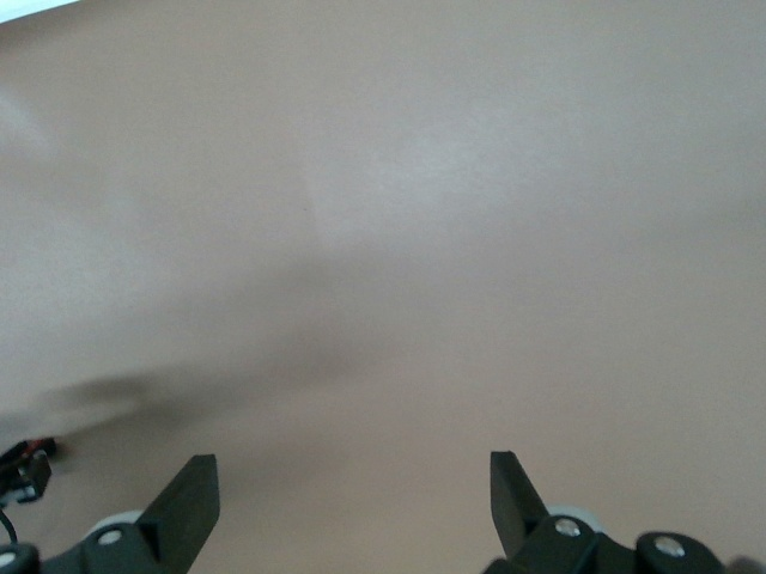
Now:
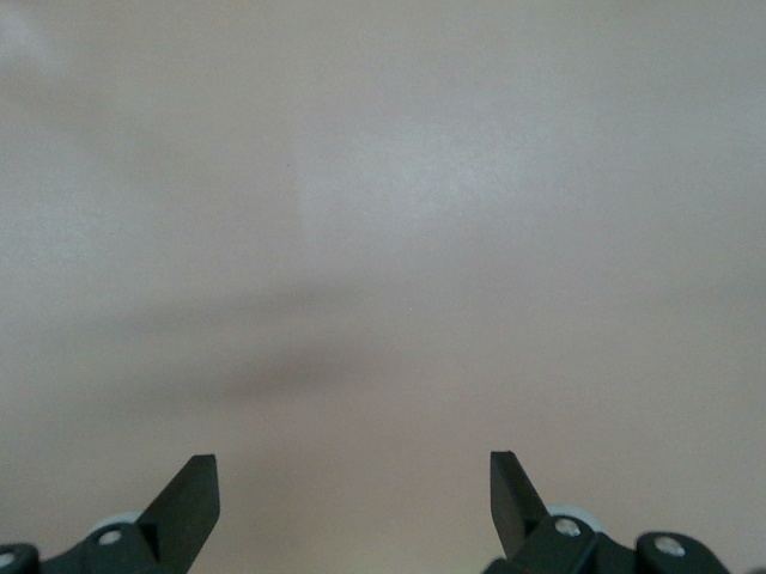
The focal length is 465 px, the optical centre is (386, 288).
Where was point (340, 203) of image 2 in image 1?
[365, 243]
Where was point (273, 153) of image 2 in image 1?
[288, 201]
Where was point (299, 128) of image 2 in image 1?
[312, 170]
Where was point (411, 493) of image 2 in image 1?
[478, 531]
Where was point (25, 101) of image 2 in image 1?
[25, 185]
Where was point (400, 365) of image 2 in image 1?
[450, 402]
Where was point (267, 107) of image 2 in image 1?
[274, 153]
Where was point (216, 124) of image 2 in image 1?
[223, 180]
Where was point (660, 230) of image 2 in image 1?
[711, 222]
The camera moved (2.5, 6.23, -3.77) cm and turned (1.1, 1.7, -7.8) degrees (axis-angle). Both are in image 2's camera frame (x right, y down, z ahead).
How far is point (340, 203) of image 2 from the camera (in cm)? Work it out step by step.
In image 1: (365, 243)
Lens distortion: small
With the camera's turn undone = (365, 243) rotated by (-1.1, -1.7, 7.8) degrees = (357, 249)
Parallax in y = 249 - 203 = 46 px
Pixels from centre = 249 - 288 = -39 px
Depth = (focal length · move down - pixels from centre · move ahead) / parallax = (465 · 6.23 - (-39) · (-3.77)) / 46 = (2896.95 - 147.03) / 46 = 2749.92 / 46 = 59.8 cm
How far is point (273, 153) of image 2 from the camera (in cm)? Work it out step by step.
In image 1: (288, 201)
Lens distortion: small
With the camera's turn undone = (288, 201) rotated by (-1.1, -1.7, 7.8) degrees = (286, 196)
Parallax in y = 196 - 153 = 43 px
Pixels from centre = 196 - 288 = -92 px
Depth = (focal length · move down - pixels from centre · move ahead) / parallax = (465 · 6.23 - (-92) · (-3.77)) / 43 = (2896.95 - 346.84) / 43 = 2550.11 / 43 = 59.3 cm
